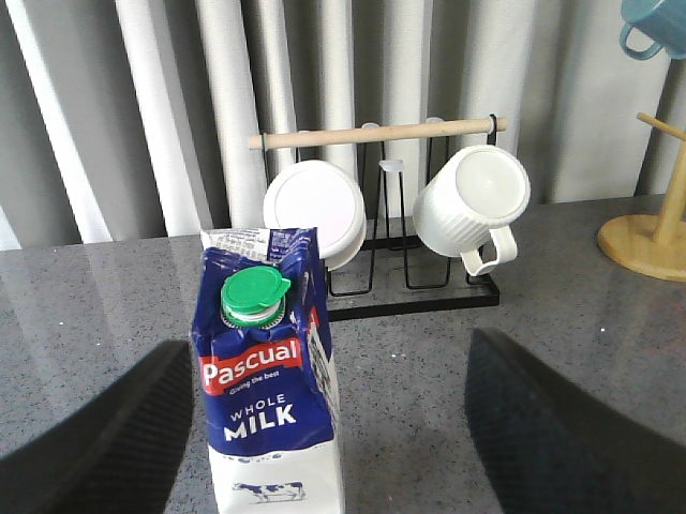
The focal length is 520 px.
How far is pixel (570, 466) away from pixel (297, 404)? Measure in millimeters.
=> 207mm
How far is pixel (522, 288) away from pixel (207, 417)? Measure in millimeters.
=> 398mm
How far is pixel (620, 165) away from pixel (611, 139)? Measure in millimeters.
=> 42mm
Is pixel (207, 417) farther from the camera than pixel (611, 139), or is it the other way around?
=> Pixel (611, 139)
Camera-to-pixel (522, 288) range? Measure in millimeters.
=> 560mm
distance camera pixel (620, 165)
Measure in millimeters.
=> 683mm
